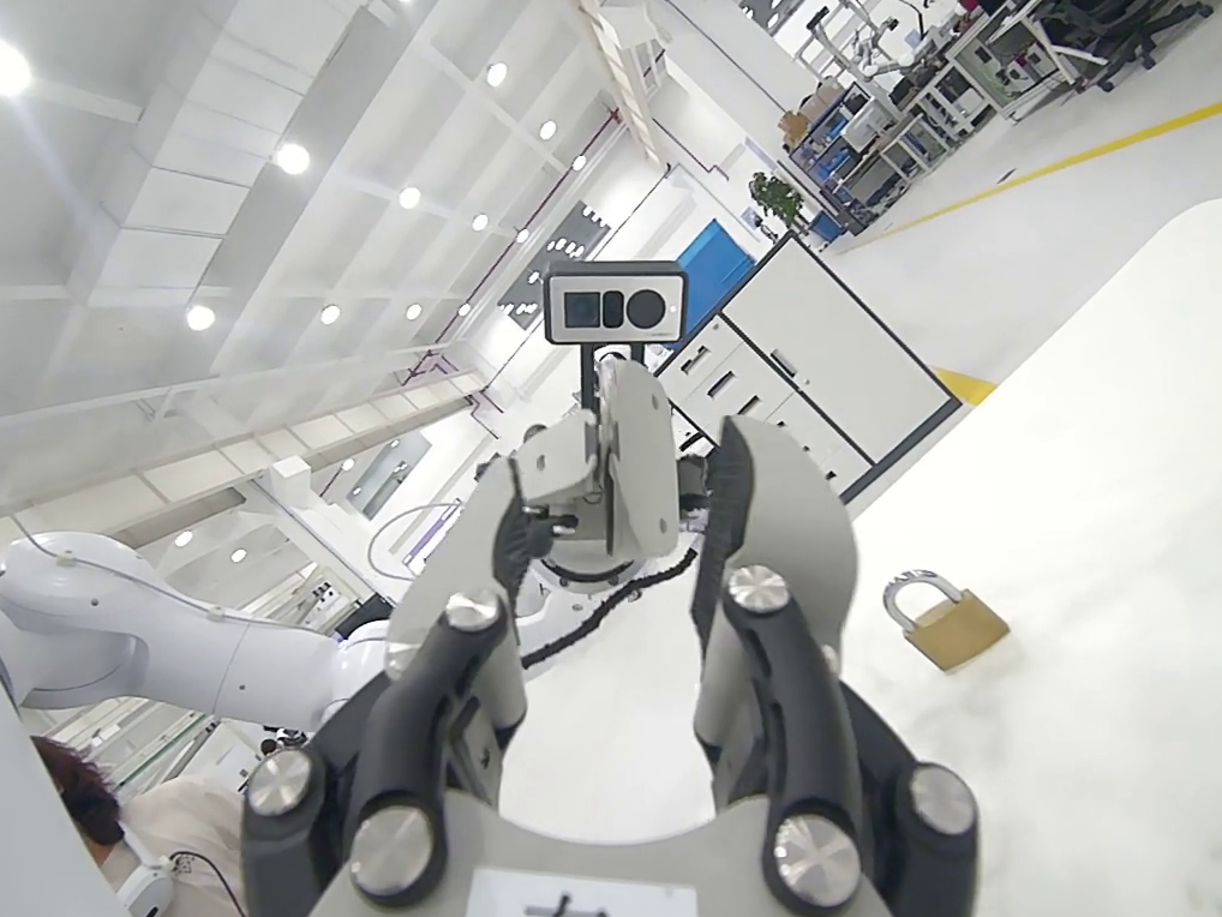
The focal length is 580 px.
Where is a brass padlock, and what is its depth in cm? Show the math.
Position in the image: (962, 625)
Endpoints: (915, 646), (963, 591)
Apparent size = sqrt((963 - 915)**2 + (646 - 591)**2) = 73 px
True size ~ 4.0 cm
Distance from the camera = focal length * true size / apparent size = 580 * 4.0 / 73 = 31.8 cm
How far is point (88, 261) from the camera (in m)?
3.02
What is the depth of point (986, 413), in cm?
47.8
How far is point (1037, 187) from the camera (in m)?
3.11
